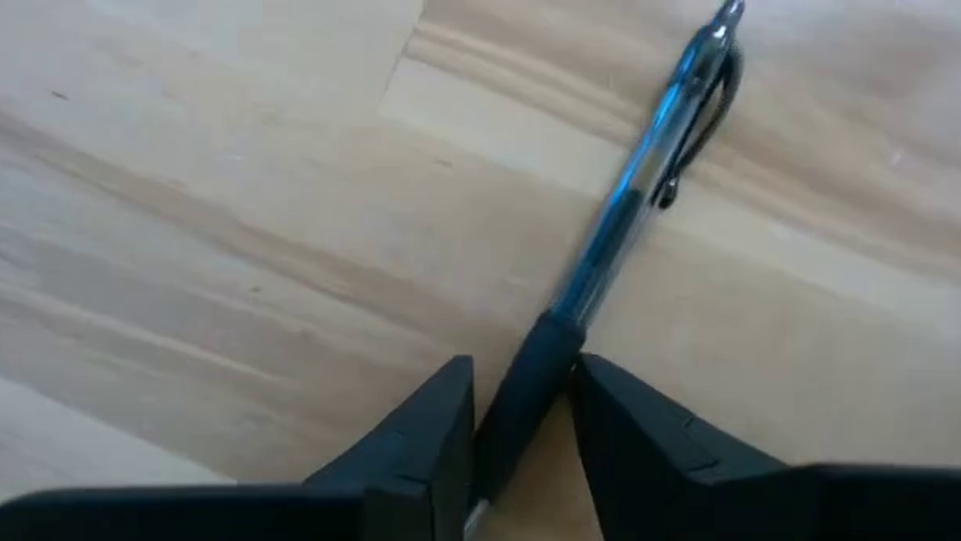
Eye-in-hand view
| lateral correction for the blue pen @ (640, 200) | right |
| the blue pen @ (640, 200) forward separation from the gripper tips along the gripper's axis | 0.007 metres |
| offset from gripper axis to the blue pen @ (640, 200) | right by 0.022 metres, up by 0.036 metres |
